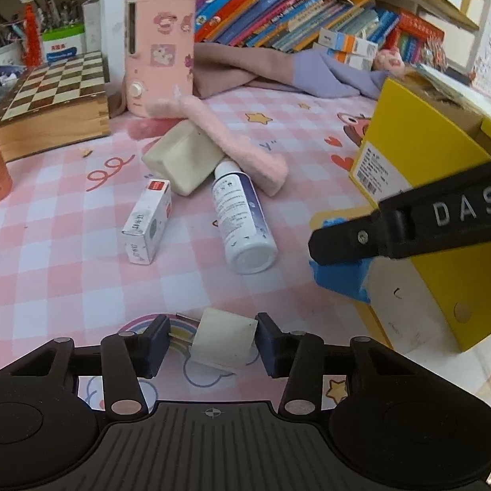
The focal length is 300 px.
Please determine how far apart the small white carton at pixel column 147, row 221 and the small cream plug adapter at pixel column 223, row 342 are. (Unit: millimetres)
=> 92 millimetres.
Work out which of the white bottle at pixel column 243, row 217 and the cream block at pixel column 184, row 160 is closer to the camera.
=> The white bottle.
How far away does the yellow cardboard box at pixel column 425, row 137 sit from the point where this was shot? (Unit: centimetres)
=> 18.2 centimetres.
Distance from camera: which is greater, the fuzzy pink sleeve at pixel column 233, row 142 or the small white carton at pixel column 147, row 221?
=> The fuzzy pink sleeve.
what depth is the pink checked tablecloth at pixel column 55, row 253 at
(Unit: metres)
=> 0.198 metres.
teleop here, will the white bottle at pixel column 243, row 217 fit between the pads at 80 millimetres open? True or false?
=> True.
